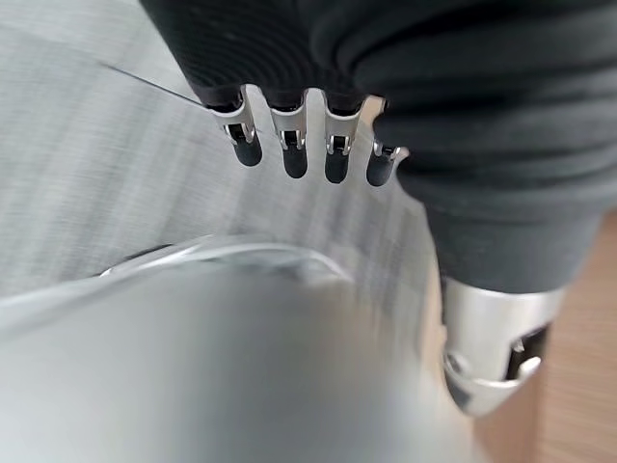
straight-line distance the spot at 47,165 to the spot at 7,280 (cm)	20.4
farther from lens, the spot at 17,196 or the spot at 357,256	spot at 357,256
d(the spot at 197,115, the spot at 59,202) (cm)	30.5
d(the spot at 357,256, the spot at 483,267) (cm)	66.7
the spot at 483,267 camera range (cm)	6.4
